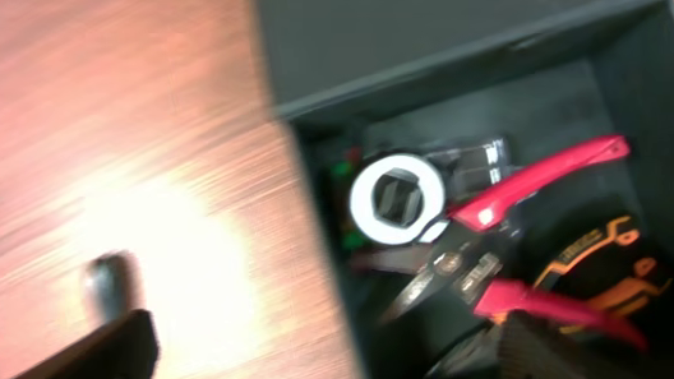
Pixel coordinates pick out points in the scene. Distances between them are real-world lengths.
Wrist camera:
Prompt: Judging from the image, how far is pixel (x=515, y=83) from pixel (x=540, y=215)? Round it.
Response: 9 cm

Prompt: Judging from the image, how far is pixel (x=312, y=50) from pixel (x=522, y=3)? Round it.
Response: 11 cm

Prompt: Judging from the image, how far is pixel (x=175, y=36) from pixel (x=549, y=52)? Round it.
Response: 25 cm

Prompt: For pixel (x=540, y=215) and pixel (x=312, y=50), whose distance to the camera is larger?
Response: pixel (x=540, y=215)

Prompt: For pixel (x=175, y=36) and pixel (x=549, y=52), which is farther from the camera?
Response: pixel (x=175, y=36)

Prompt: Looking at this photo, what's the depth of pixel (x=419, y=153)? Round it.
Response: 27 cm

